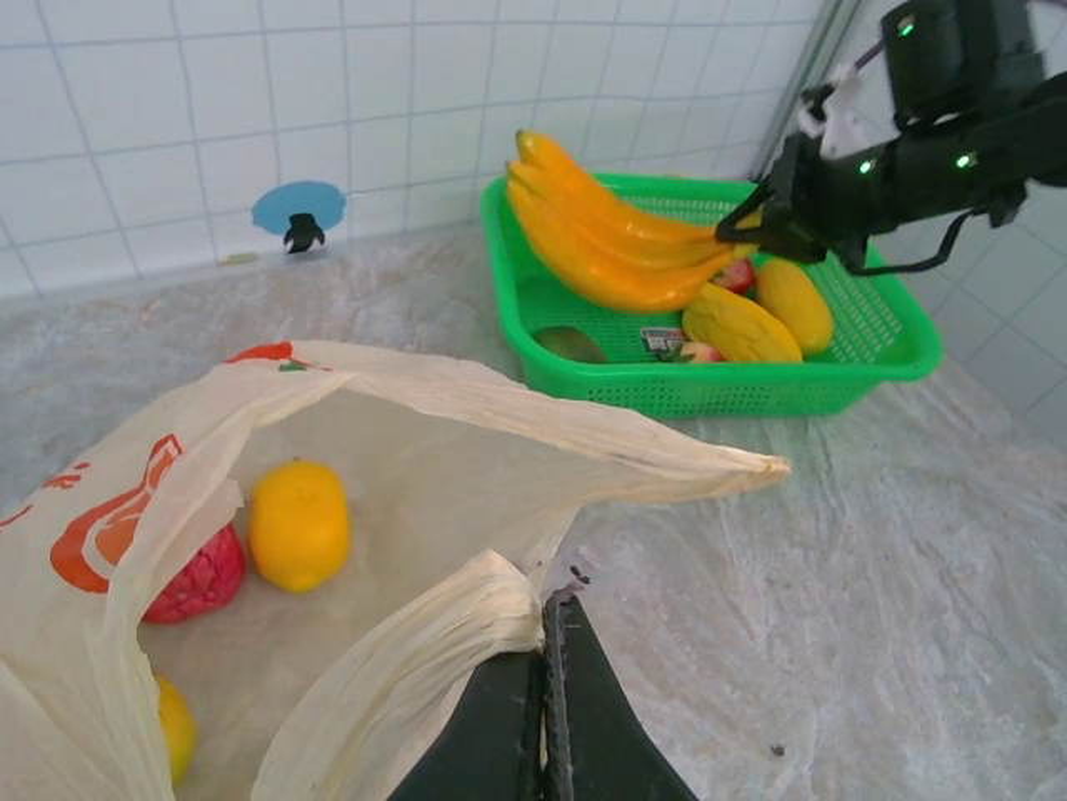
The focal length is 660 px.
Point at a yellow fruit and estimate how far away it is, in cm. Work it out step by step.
Location: (297, 533)
Endpoints: (299, 461), (299, 591)
Size in the image = 591 − 461 = 130 px
Actual size ≈ 8.1 cm
Depth = focal length × actual size ÷ size in the image = 660 × 8.1 ÷ 130 = 41.1 cm
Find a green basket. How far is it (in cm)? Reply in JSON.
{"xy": [887, 341], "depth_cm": 58.1}
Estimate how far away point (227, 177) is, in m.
0.58
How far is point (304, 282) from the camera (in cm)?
60.9
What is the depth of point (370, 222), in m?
0.69
